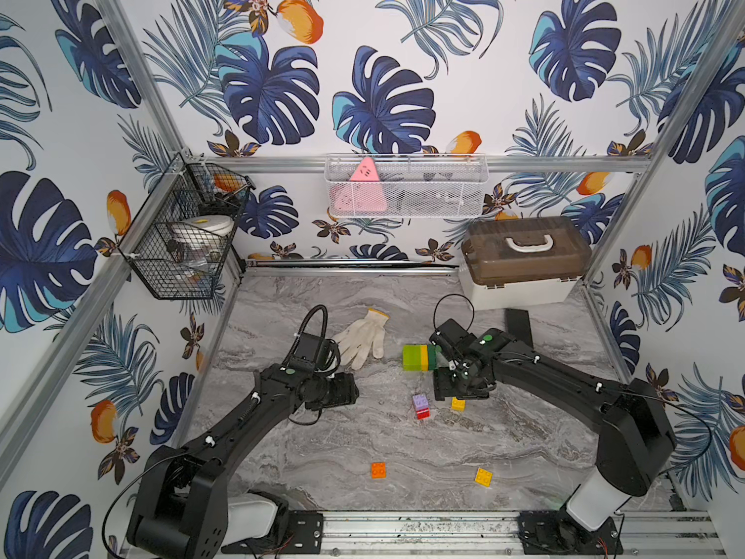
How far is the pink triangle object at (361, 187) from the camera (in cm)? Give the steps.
Actual span ≈ 11.2 cm
Edge pixels: (361, 163), (361, 211)
Apparent span = 211 - 163 = 48 px
Focal length ≈ 370 px
Depth = focal length × actual span / apparent span = 370 × 11.2 / 48 = 86.3 cm
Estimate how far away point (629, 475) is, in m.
0.465
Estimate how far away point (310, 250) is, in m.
1.286
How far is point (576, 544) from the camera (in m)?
0.666
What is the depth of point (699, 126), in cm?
82.3
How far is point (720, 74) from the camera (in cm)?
77.0
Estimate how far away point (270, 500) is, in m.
0.663
